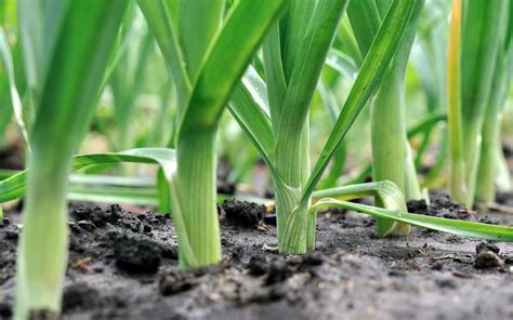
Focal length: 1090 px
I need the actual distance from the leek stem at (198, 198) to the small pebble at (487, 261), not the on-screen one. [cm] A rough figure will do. About 21 centimeters
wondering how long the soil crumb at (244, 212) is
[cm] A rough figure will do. About 3 centimeters
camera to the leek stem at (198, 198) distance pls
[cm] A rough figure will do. About 64 centimeters
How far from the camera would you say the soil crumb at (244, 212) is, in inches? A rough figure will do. About 32 inches
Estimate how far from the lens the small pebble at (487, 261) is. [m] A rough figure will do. About 0.72 meters
